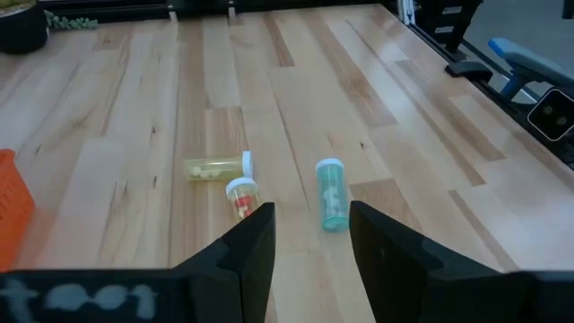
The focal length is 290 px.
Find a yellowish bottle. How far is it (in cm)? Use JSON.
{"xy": [215, 168], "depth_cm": 27.9}
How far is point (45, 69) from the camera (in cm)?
41.3
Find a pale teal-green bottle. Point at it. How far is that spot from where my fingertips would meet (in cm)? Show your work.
Where the fingertips would meet: pixel (316, 215), depth ≈ 11.0 cm
Pale teal-green bottle: pixel (331, 194), depth ≈ 25.4 cm
Forward = object depth - fingertip depth = 25.4 - 11.0 = 14.4 cm
Right of the fingertips ≈ 2.7 cm
Down from the fingertips ≈ 0.7 cm
Distance = √(forward² + right² + down²) = √(14.4² + 2.7² + 0.7²) = 14.7 cm
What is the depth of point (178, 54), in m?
0.447
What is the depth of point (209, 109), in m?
0.354
